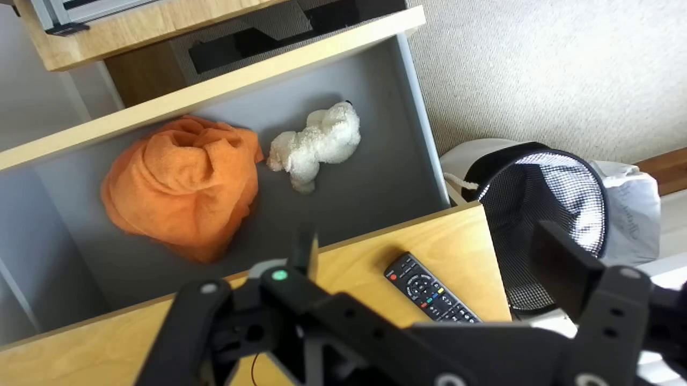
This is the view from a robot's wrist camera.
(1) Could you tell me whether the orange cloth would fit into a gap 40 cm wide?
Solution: Yes
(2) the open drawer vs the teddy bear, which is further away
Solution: The teddy bear
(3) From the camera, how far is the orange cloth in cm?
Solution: 63.9 cm
